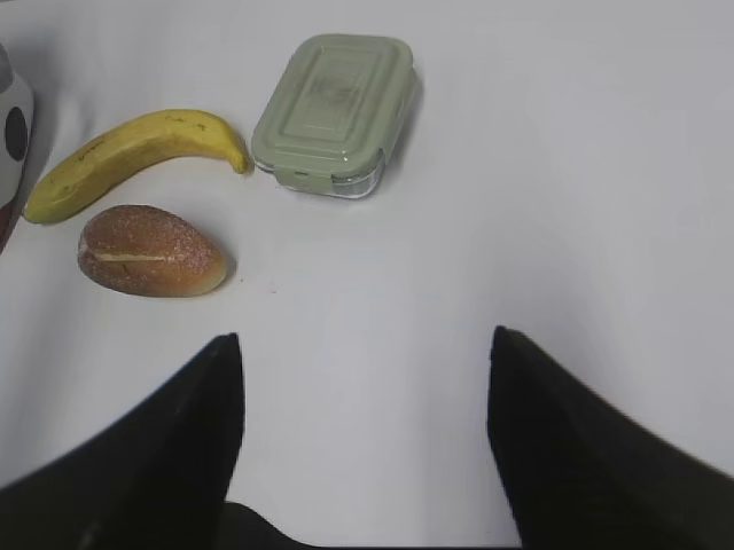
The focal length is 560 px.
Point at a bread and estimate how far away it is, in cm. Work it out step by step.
Pixel: (150, 251)
Opposite edges: (80, 235), (227, 272)
Size in pixels = √((227 - 80)² + (272 - 235)²) = 152 px
Real size ≈ 10.4 cm
Depth = focal length × real size / size in pixels = 560 × 10.4 / 152 = 38.3 cm
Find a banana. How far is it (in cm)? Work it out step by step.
Pixel: (127, 155)
Opposite edges: (35, 185), (237, 132)
Size in pixels = √((237 - 35)² + (185 - 132)²) = 209 px
Real size ≈ 17.1 cm
Depth = focal length × real size / size in pixels = 560 × 17.1 / 209 = 45.8 cm
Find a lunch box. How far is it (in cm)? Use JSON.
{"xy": [334, 112], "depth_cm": 41.2}
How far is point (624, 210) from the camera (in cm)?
39.5
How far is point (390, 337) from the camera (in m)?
0.378
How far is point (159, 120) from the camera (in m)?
0.473
